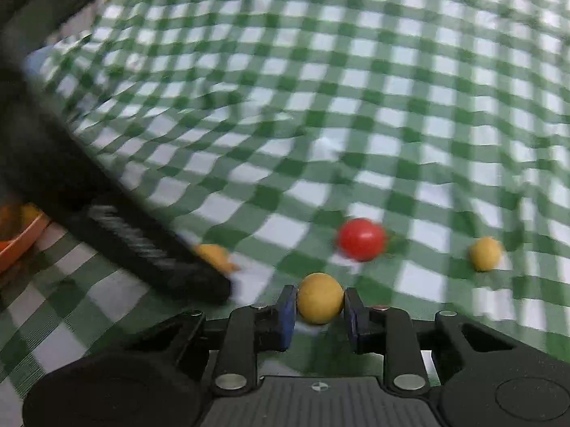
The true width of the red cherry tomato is 1.3 inches.
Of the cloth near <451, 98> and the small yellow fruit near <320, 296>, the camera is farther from the cloth.
